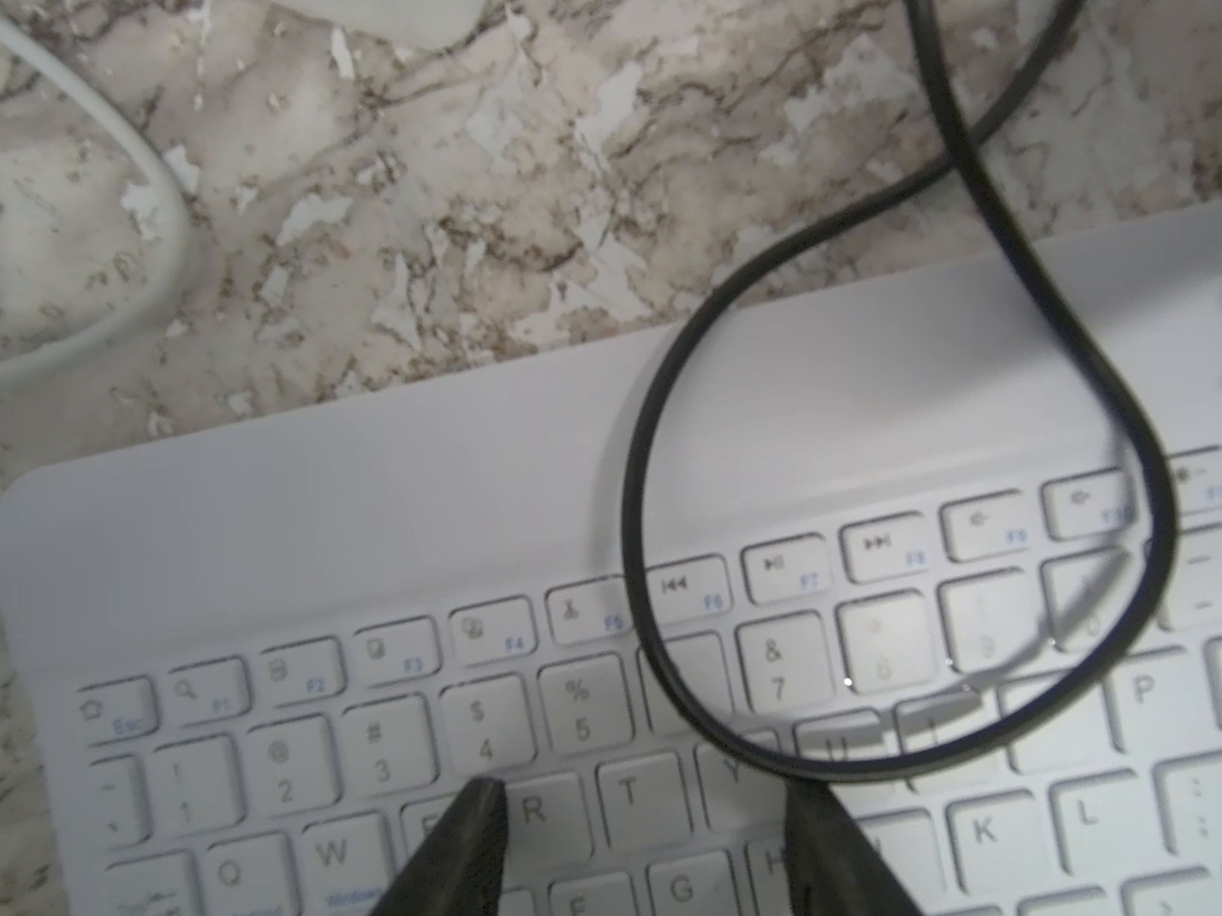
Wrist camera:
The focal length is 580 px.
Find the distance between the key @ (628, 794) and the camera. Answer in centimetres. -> Approximately 9.0 centimetres.
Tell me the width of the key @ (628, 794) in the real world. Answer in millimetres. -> Approximately 13 millimetres.
